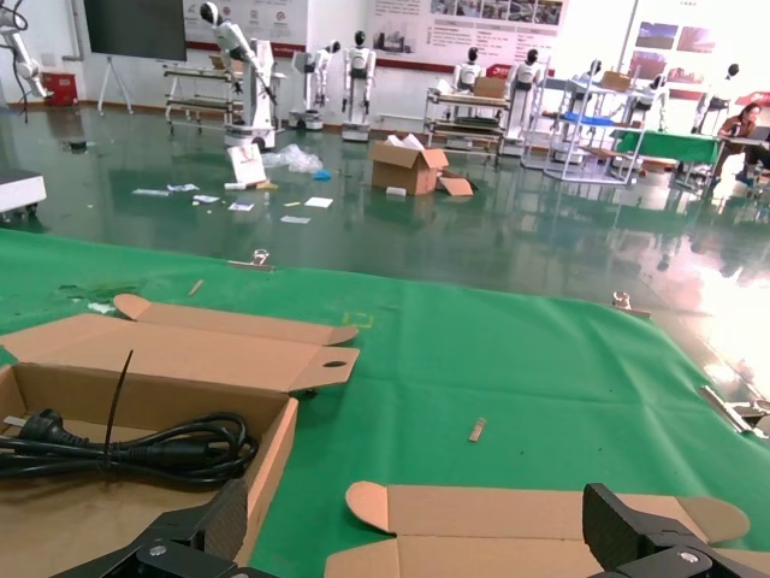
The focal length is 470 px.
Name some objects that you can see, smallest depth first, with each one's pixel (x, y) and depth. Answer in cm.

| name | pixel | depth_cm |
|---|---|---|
| open cardboard box | [439, 531] | 33.7 |
| black power cable | [212, 449] | 36.3 |
| open cardboard box | [188, 363] | 43.4 |
| open cardboard box | [415, 171] | 416.7 |
| clear plastic bag | [292, 157] | 489.7 |
| white humanoid robot | [718, 98] | 489.8 |
| white humanoid robot | [256, 125] | 531.1 |
| white humanoid robot | [521, 80] | 542.5 |
| white humanoid robot | [465, 76] | 585.8 |
| black display screen | [131, 28] | 595.4 |
| red box | [63, 89] | 599.1 |
| white humanoid robot | [360, 60] | 606.9 |
| metal cart | [487, 141] | 608.5 |
| white humanoid robot | [314, 69] | 621.7 |

